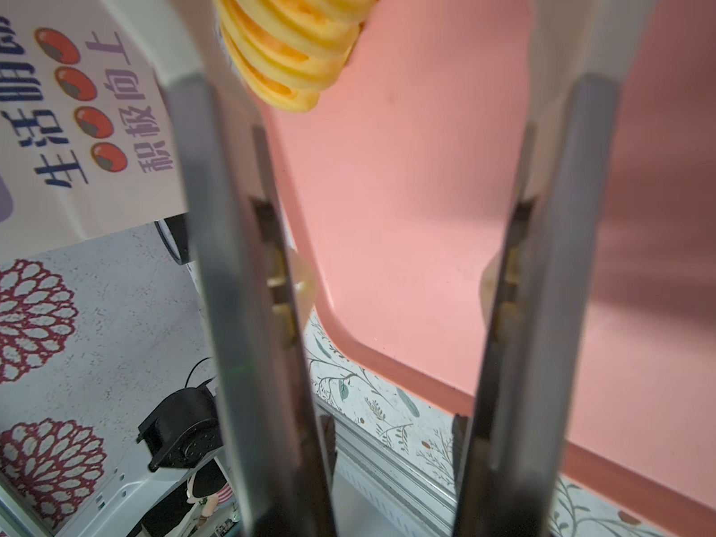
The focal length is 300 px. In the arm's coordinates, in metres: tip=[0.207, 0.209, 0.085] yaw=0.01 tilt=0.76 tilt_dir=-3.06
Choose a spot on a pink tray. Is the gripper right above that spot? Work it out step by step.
Pink tray: at (697, 438)
Going straight down, the gripper lands at: (494, 320)
Offset right in the image ≈ 0.073 m
Offset up in the image ≈ -0.008 m
Image right, in the arm's axes = (cos(yaw), sin(yaw)) = (cos(0.01), sin(0.01)) = (1.000, 0.010)
Image up, in the arm's axes = (-sin(yaw), cos(yaw)) = (-0.010, 1.000)
Move = offset right · image right + offset up · image up = 0.073 · (1.000, 0.010) + (-0.008) · (-0.010, 1.000) = (0.073, -0.007) m
Target = tip + move = (0.207, 0.209) + (0.073, -0.007) = (0.280, 0.202) m
Length of the move = √(0.073² + (-0.007)²) = 0.073 m
Lined up (within 0.02 m)? 0.073 ≥ 0.02, so no
